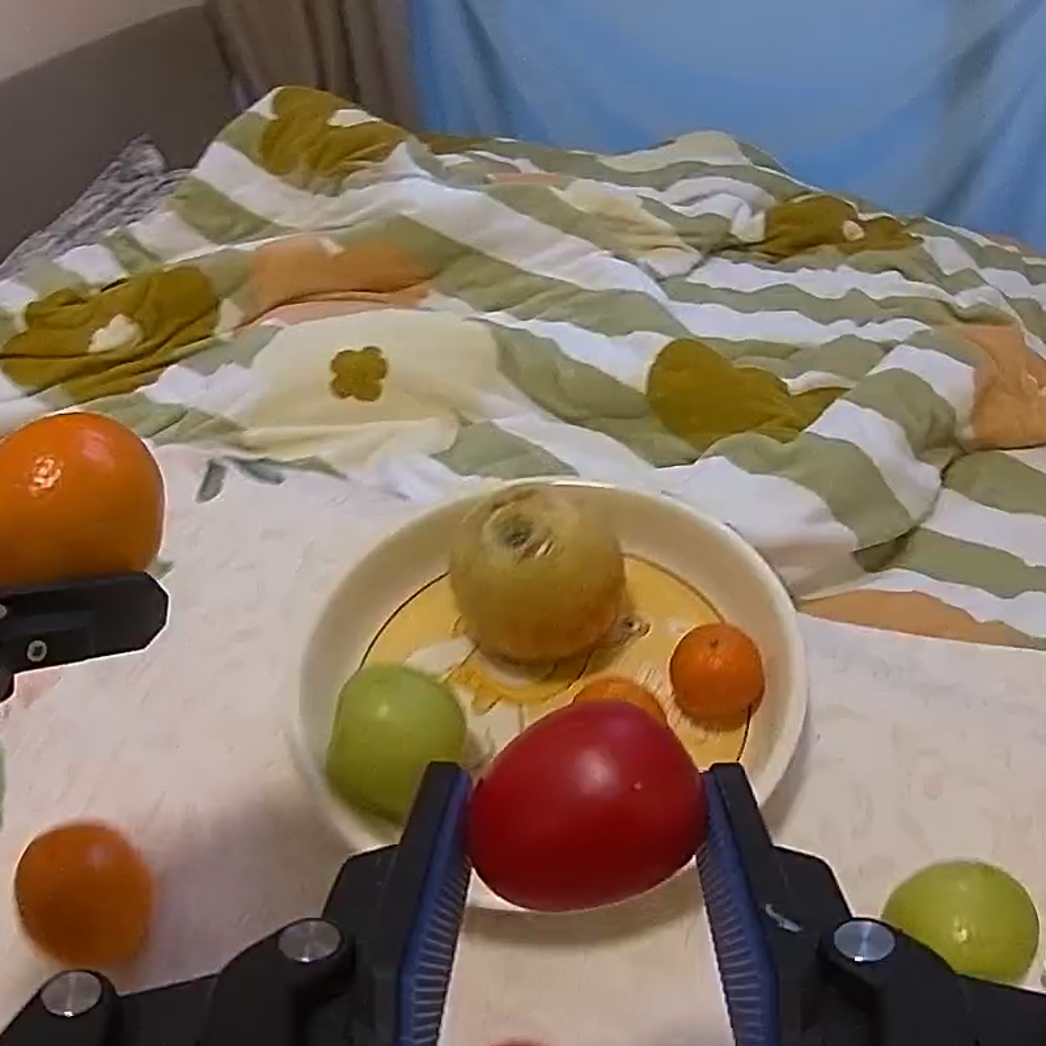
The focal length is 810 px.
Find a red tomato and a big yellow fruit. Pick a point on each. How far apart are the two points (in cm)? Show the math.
Red tomato: at (588, 805), depth ≈ 10.5 cm
Big yellow fruit: at (537, 570), depth ≈ 29.9 cm
Gap in the image plane ≈ 3.9 cm
Depth gap = 29.9 − 10.5 = 19.4 cm
Distance = √(gap in the image plane² + depth gap²) = √(3.9² + 19.4²) = 19.8 cm
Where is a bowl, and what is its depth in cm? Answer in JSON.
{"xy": [690, 570], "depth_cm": 35.6}
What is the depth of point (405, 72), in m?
1.303
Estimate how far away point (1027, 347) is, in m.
0.766
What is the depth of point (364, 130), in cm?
98.1
